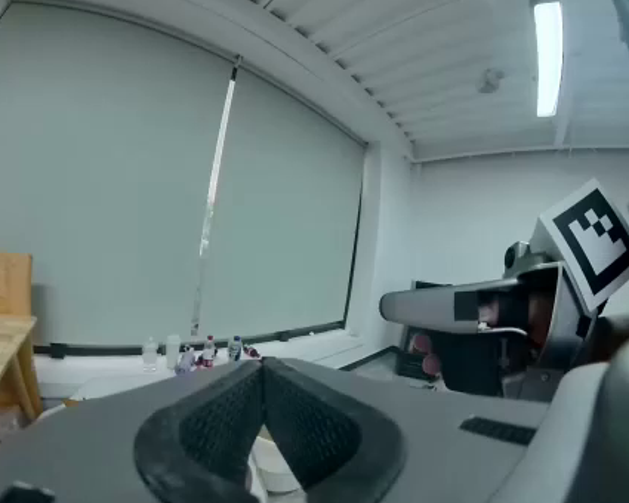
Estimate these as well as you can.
Q: Need the farther of the spot at (265, 169) and the spot at (369, 138) from the camera.
A: The spot at (369, 138).
Q: distance from camera to the spot at (167, 299)?
A: 112cm.
Q: The spot at (354, 135) — depth?
A: 248cm.
Q: At what distance from the camera does the spot at (176, 136) appear?
A: 108cm.
Q: Report the point-to-point distance between the spot at (369, 138) and the spot at (176, 136).
A: 223cm.
Q: How far is the spot at (410, 187) from me, looking through this camera?
A: 328cm.
